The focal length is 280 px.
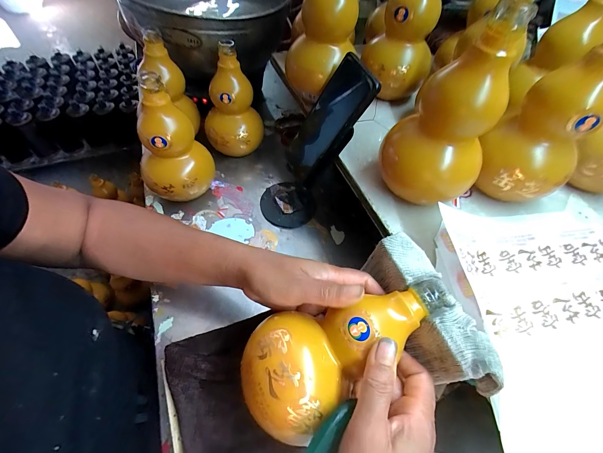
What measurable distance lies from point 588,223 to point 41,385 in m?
0.529

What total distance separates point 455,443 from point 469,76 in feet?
1.222

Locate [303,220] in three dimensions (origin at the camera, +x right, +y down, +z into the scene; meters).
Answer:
(0.003, -0.010, 0.444)

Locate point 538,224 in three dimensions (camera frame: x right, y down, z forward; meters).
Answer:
(0.271, -0.003, 0.317)

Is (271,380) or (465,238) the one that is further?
(465,238)

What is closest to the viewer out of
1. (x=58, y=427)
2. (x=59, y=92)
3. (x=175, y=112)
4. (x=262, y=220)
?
(x=58, y=427)

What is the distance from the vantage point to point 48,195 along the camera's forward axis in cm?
26.3

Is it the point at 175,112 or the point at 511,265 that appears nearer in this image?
the point at 511,265

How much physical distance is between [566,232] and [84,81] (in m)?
1.523

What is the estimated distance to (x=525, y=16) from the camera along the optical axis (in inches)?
7.54

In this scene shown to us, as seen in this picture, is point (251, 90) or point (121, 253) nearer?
point (121, 253)

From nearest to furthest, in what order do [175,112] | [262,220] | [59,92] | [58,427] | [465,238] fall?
[58,427]
[465,238]
[175,112]
[262,220]
[59,92]

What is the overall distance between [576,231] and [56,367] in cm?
49.8

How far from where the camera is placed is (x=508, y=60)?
8.22 inches

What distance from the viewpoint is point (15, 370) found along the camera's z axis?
160 mm

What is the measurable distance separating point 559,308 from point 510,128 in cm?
18.5

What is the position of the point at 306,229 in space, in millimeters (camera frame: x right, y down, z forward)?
(8, 5, 439)

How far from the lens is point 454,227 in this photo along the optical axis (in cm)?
26.7

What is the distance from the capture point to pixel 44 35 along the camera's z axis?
5.785ft

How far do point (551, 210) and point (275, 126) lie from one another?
1.537 ft

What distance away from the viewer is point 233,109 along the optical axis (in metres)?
0.439

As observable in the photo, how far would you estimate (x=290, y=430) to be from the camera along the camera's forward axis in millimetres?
200

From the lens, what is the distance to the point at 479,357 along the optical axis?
0.651 ft
